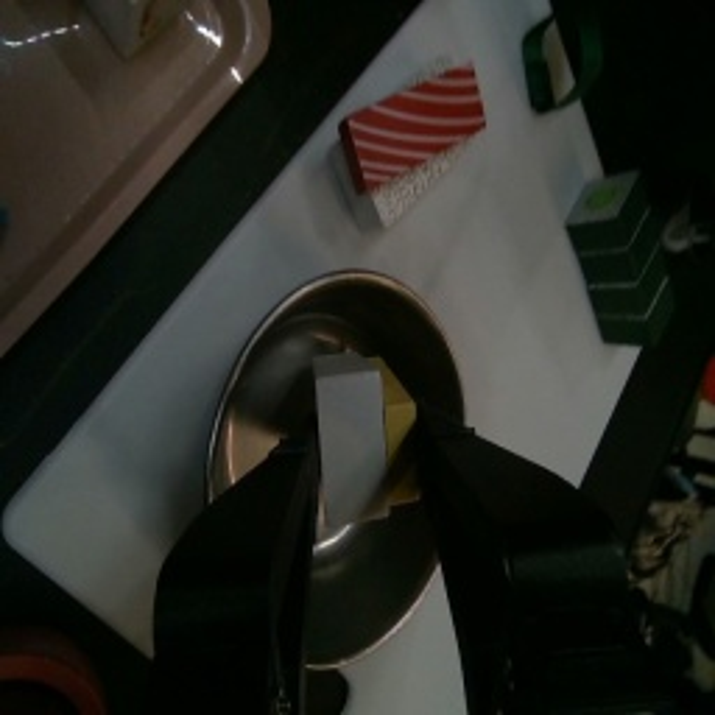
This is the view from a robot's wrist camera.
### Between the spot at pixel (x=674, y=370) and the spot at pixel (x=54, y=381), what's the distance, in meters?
0.466 meters

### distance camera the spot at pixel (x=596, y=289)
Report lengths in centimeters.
30.6 centimeters

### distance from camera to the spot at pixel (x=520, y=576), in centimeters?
7.1 centimeters

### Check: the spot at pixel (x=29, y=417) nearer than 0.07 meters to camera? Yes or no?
no

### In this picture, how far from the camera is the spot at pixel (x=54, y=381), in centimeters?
16.2 centimeters

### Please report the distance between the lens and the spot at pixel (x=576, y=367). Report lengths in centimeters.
31.5 centimeters

